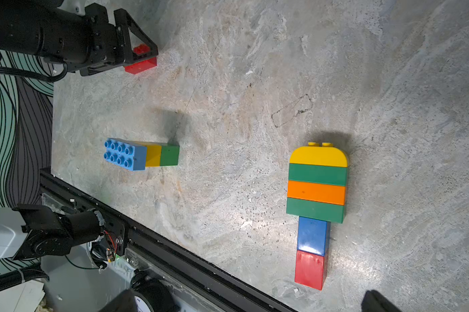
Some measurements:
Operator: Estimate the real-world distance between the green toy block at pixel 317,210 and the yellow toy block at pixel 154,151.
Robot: 10 inches.
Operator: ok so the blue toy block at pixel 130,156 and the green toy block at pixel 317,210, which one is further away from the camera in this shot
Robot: The blue toy block.
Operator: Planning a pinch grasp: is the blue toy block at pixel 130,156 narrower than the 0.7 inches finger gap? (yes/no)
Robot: No.
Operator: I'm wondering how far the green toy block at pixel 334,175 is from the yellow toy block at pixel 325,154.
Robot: 1 inch.
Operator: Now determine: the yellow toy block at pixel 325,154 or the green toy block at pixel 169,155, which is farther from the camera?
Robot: The green toy block.
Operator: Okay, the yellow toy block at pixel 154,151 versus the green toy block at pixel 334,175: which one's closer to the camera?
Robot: The green toy block.
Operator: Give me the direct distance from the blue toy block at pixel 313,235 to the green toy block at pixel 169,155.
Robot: 10 inches.
